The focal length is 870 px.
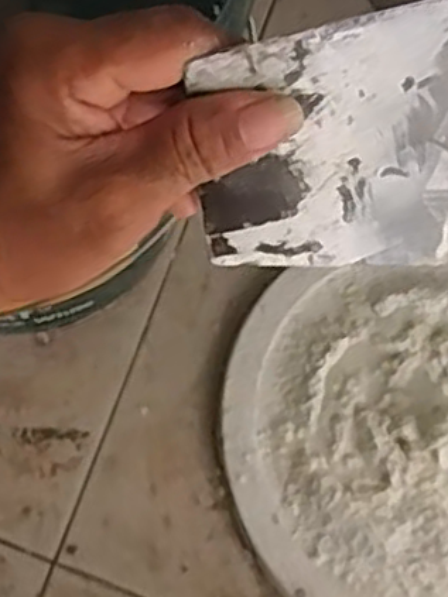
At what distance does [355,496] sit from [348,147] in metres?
0.382

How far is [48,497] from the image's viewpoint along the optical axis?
0.627 metres

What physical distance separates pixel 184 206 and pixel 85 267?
65mm

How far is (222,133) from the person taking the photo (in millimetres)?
253

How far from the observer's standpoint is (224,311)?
67.5 cm

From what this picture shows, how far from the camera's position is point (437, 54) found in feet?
0.816

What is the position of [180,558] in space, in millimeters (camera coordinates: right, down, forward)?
(-31, 174, 623)

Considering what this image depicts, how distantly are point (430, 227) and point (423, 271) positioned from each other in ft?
1.172

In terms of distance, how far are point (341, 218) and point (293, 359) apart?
340 millimetres

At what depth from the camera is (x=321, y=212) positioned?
1.038ft

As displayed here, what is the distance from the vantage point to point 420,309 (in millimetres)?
658

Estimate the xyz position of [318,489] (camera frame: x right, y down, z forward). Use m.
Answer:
(0.063, 0.125, 0.612)

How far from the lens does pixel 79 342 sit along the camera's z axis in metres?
0.662

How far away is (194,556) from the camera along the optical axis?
0.624 meters

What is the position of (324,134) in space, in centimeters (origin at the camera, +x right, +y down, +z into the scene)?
(3.2, -5.3, 27.8)

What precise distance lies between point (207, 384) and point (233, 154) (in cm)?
40.9

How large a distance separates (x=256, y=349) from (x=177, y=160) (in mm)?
402

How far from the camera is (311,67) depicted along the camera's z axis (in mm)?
249
